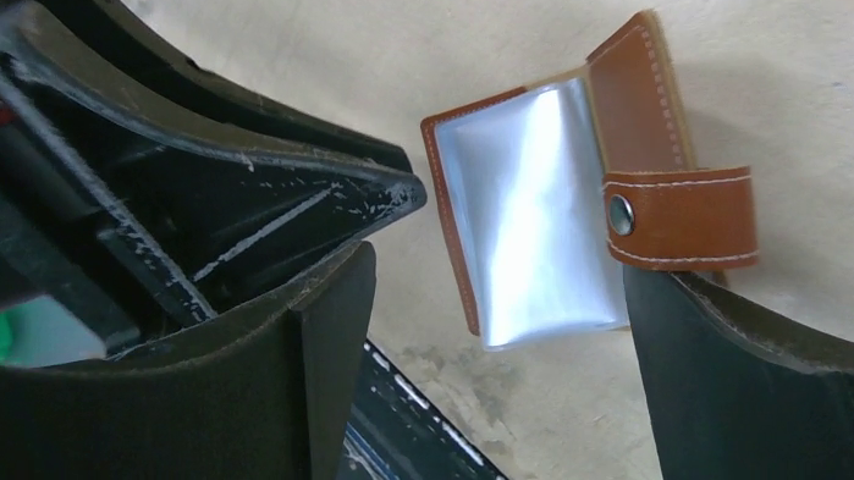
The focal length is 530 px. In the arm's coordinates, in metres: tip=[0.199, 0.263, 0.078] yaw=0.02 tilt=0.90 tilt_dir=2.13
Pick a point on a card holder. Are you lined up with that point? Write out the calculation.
Card holder: pixel (578, 196)
Going straight down, the gripper lands at: (582, 216)
Gap right in the image ≈ -0.002 m
Gap up in the image ≈ 0.008 m
Image right, in the arm's axes = (cos(yaw), sin(yaw)) = (cos(0.02), sin(0.02)) = (1.000, 0.020)
Image up, in the arm's axes = (-sin(yaw), cos(yaw)) = (-0.020, 1.000)
Move = gap right * image right + gap up * image up = -0.002 * (1.000, 0.020) + 0.008 * (-0.020, 1.000) = (-0.002, 0.008) m
New position = tip + move = (0.199, 0.263) + (-0.002, 0.008) = (0.197, 0.271) m
Distance to move = sqrt((-0.002)^2 + 0.008^2) = 0.008 m
Lined up (within 0.02 m)? 0.008 < 0.02, so yes
